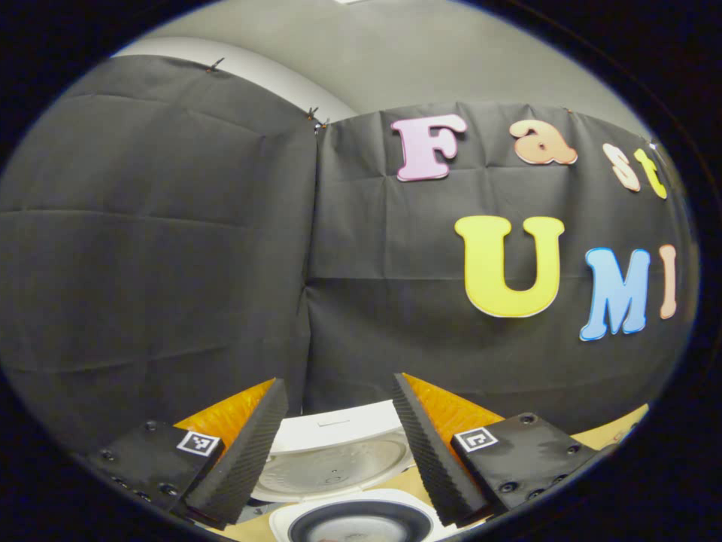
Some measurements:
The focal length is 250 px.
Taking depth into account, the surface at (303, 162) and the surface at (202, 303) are 0.76 m apart.
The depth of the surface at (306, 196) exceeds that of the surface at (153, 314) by 0.50 m.
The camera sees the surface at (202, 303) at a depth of 0.55 m.
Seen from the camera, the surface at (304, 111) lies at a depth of 0.96 m.
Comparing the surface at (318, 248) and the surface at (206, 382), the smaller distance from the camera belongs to the surface at (206, 382).
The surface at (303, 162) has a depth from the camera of 0.92 m.
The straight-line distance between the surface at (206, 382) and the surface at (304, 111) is 1.39 m.
